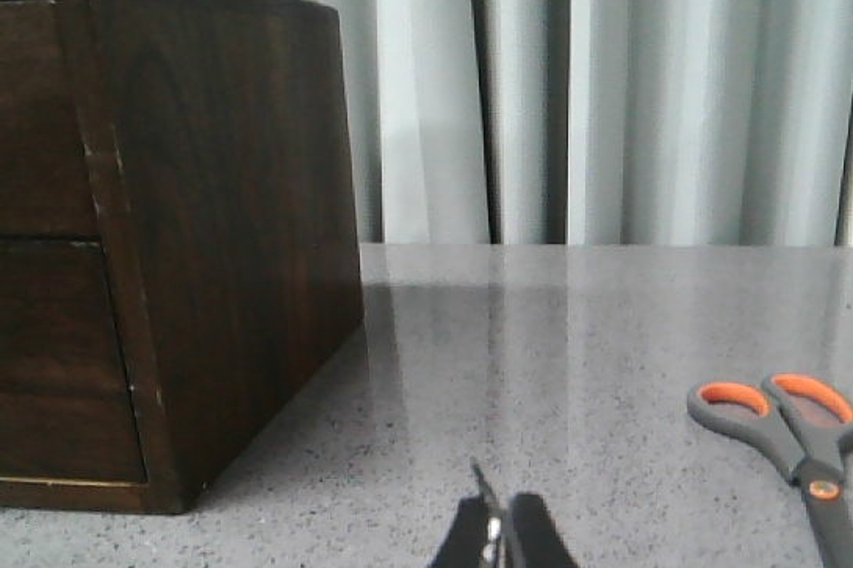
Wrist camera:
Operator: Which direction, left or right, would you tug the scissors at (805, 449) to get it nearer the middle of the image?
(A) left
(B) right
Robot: (A)
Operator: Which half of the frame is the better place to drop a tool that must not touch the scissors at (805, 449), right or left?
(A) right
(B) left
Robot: (B)
